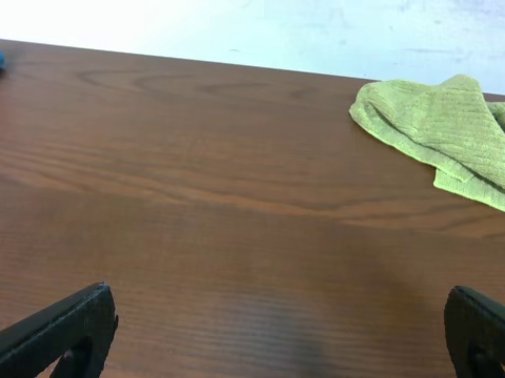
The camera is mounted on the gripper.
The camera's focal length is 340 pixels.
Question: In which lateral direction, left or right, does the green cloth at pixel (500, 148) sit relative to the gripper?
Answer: right

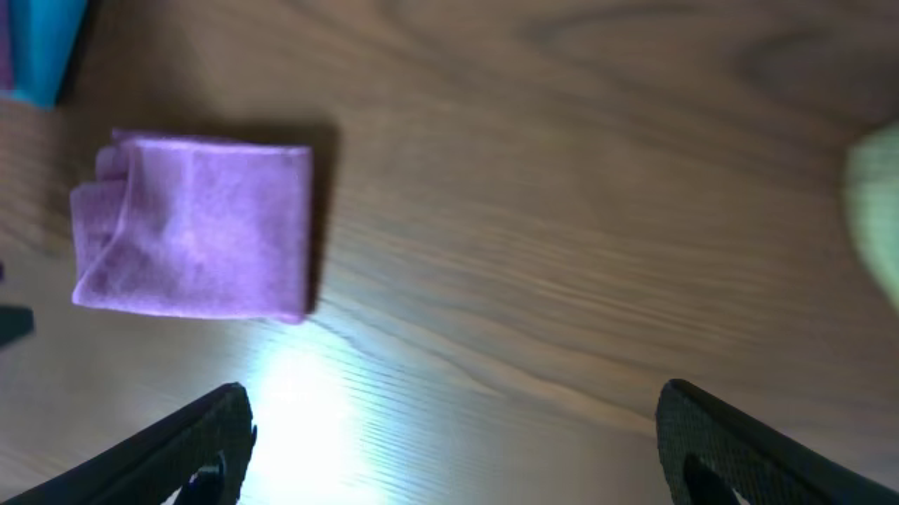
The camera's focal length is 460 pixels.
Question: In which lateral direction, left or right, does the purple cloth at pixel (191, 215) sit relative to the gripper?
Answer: left

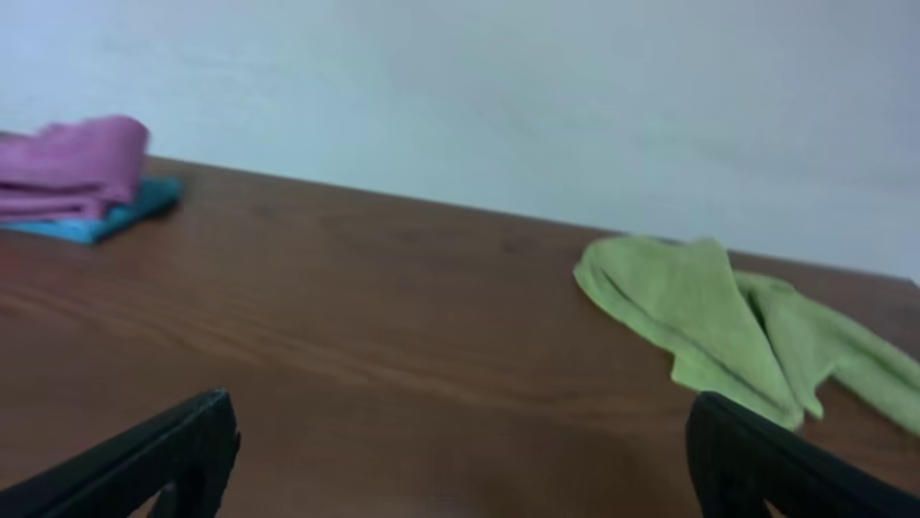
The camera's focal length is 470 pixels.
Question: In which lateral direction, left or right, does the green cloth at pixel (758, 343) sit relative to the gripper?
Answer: right

